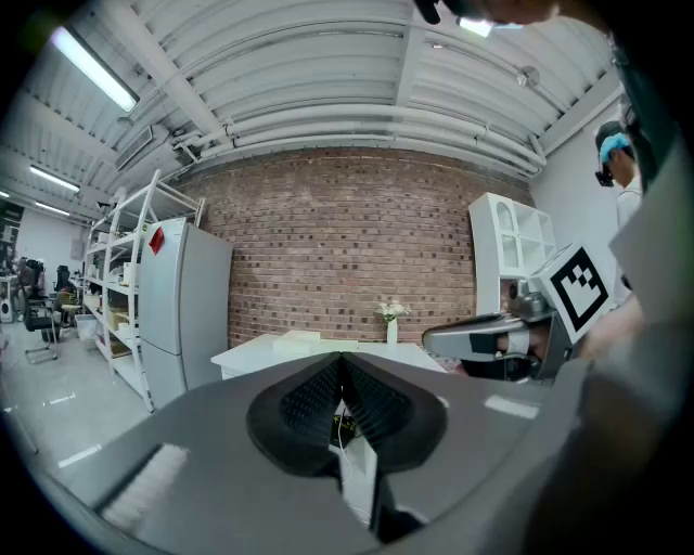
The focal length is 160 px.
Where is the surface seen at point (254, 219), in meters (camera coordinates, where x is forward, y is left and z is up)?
(1.375, 0.842, 0.518)

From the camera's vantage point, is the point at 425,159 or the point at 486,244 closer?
the point at 486,244

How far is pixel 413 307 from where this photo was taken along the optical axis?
124.9 cm

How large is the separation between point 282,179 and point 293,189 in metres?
0.183

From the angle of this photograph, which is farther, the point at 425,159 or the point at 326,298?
the point at 425,159

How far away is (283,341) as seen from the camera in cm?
94.1

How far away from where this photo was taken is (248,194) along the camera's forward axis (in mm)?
1407

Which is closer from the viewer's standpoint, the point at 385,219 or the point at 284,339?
the point at 284,339

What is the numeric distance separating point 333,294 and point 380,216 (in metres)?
0.766

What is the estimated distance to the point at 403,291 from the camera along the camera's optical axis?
1.264 metres

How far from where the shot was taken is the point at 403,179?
53.76 inches

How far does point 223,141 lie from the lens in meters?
1.172

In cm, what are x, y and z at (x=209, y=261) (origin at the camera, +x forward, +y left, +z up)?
(101.3, 100.0, 9.7)

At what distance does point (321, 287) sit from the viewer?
1.290 meters

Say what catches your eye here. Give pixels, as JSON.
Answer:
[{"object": "grey fridge", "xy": [183, 304]}]

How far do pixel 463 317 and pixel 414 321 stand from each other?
47.2cm

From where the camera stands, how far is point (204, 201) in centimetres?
134.0

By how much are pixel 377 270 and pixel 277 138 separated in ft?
5.148
